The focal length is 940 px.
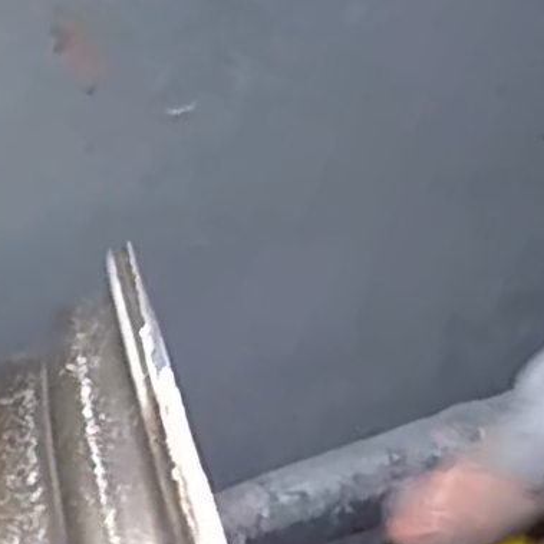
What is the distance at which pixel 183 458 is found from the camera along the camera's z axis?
26.9 centimetres

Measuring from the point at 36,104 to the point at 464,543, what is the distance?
0.459 metres

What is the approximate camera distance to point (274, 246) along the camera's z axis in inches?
31.50

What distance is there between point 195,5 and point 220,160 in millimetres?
140

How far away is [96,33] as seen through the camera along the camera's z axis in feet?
1.912

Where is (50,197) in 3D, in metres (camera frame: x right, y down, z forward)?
(-0.161, -0.055, 0.690)

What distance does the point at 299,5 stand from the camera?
23.93 inches

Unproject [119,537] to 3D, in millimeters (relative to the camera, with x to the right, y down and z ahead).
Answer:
(-43, 75, 280)

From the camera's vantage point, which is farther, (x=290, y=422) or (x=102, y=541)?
(x=290, y=422)

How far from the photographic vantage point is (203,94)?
2.101 feet

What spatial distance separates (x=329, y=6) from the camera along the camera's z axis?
61.3cm

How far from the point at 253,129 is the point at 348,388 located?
0.361 m

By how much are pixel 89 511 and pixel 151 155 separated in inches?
16.63

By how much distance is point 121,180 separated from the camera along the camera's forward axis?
2.275ft

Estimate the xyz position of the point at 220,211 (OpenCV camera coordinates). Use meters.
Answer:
(-0.041, -0.049, 0.756)

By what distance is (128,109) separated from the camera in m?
0.633

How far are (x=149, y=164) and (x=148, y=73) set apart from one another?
0.088 m

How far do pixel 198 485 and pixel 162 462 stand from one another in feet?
0.048

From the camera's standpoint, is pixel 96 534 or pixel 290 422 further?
pixel 290 422

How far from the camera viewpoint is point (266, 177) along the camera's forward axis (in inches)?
28.61
